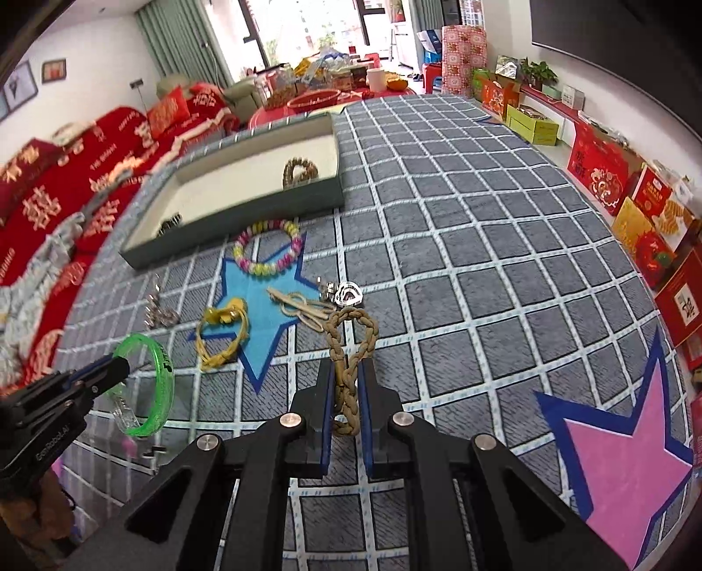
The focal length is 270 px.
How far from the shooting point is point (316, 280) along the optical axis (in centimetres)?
20.3

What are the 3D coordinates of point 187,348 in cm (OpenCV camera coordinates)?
(-12.9, 4.0, 19.3)

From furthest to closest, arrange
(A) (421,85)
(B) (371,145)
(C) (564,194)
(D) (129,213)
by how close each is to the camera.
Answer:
(A) (421,85)
(D) (129,213)
(B) (371,145)
(C) (564,194)

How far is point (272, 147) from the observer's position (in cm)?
36.6

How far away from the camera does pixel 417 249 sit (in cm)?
20.1

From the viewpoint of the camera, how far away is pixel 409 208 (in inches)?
8.99

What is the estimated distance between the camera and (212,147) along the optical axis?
0.476 meters

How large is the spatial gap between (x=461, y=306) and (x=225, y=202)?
0.290 m

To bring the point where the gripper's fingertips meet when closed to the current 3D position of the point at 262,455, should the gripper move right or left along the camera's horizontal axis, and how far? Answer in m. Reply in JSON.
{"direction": "left", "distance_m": 0.021}

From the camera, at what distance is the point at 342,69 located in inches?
35.94

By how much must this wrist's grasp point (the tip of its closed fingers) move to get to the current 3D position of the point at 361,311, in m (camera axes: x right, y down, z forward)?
(0.008, -0.031, 0.013)

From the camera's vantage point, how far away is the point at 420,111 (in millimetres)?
369

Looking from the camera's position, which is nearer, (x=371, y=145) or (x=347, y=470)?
(x=347, y=470)

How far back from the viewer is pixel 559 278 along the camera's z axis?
6.31 inches

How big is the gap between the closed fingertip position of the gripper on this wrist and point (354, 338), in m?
0.045

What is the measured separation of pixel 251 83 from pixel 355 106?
7.387ft

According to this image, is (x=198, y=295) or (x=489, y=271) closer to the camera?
(x=489, y=271)

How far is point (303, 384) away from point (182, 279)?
17.7 cm

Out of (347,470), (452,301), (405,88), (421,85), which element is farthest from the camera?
(421,85)

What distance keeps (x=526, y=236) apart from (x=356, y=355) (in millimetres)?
179

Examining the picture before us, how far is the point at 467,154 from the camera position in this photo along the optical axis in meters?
0.268

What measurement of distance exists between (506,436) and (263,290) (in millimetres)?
199

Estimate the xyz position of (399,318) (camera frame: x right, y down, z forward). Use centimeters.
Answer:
(3.6, 1.2, 17.3)

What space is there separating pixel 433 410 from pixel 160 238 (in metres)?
0.304

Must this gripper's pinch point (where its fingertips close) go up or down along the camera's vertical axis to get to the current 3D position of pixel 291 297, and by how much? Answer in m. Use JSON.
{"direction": "up", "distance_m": 0.039}

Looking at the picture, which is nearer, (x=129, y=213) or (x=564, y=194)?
(x=564, y=194)

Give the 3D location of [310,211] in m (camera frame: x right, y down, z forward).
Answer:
(-0.031, -0.085, 0.247)
